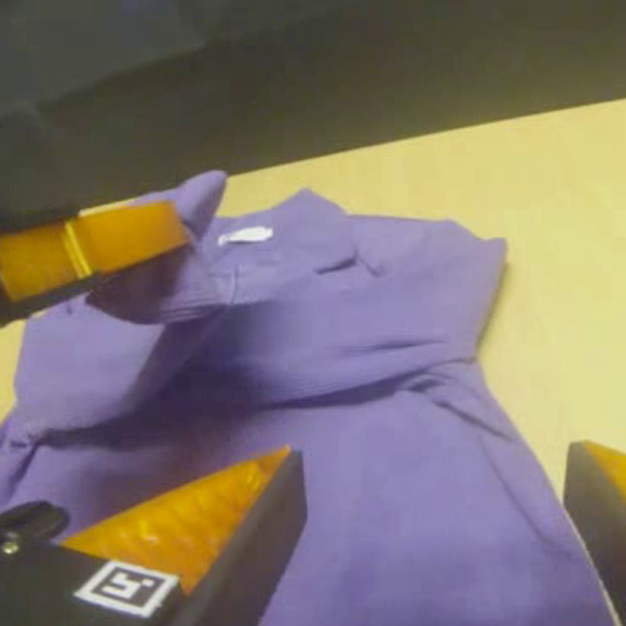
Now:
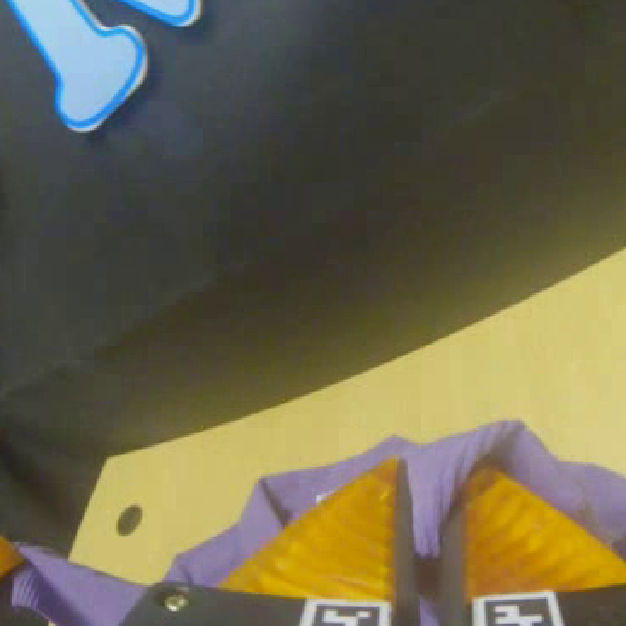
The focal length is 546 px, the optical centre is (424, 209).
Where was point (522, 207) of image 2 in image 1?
[439, 57]
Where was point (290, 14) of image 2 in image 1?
out of view
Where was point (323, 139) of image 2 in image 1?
out of view
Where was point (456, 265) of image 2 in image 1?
[377, 86]
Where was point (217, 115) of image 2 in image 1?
out of view
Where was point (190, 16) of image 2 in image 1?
out of view
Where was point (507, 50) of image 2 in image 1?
out of view
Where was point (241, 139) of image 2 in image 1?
out of view
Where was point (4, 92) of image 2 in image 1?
out of view
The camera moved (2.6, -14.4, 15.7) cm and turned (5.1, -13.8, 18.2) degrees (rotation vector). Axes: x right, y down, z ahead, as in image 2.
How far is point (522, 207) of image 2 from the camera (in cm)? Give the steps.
Same point in image 1: (439, 57)
Lens distortion: too large to triangulate
Estimated depth ≈ 38.2 cm
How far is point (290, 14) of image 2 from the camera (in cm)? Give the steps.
Same point in image 1: out of view, so can't triangulate
Estimated depth ≈ 31.1 cm
